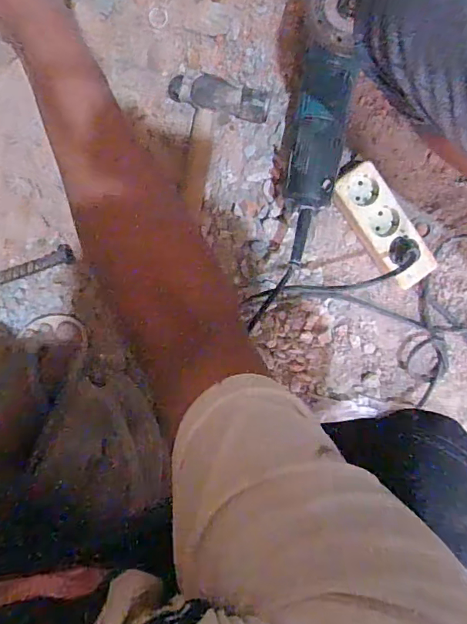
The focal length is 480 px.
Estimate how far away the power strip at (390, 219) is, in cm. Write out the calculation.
Edges: (346, 172), (418, 282)
Real size ≈ 16.4 cm
Size in the image = √((418 − 346)² + (282 − 172)²) = 131 px
Depth = focal length × real size ÷ size in the image = 480 × 16.4 ÷ 131 = 60.1 cm
